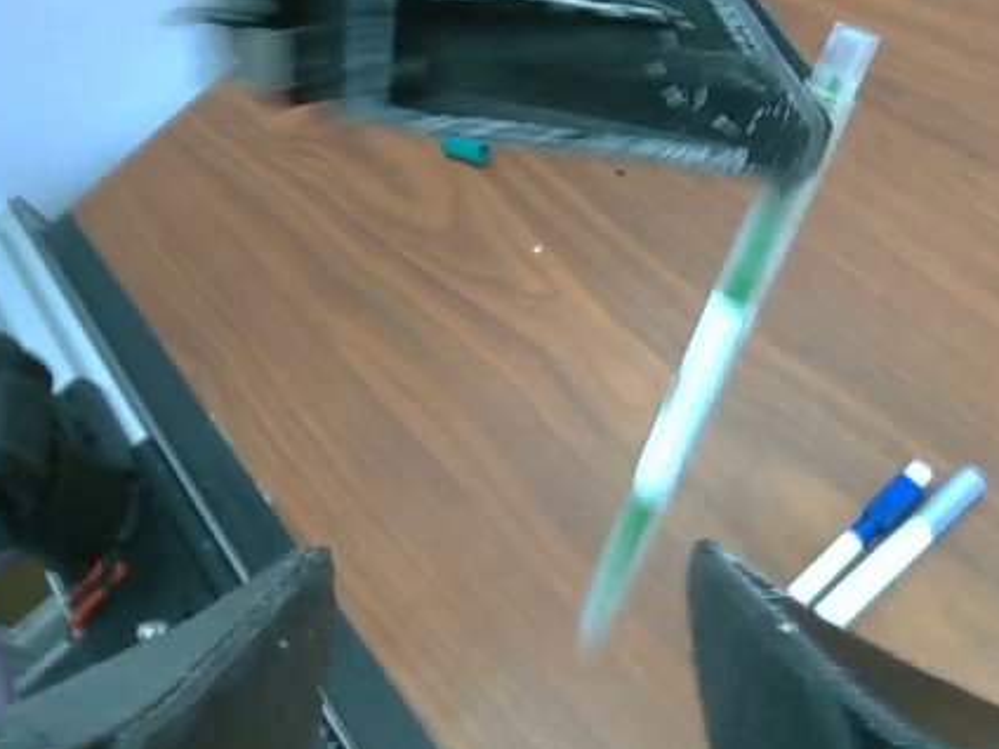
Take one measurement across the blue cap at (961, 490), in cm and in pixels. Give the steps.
True span ~ 2.9 cm
Edges: (928, 521), (982, 472)
Span in pixels = sqrt((982 - 928)**2 + (521 - 472)**2) = 73 px
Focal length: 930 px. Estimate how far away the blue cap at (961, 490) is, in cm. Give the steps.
Depth = focal length * true span / span in pixels = 930 * 2.9 / 73 = 36.9 cm
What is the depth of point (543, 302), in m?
0.477
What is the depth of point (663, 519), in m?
0.409
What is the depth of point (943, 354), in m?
0.397
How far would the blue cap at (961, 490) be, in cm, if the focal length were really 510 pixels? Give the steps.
Depth = focal length * true span / span in pixels = 510 * 2.9 / 73 = 20.3 cm
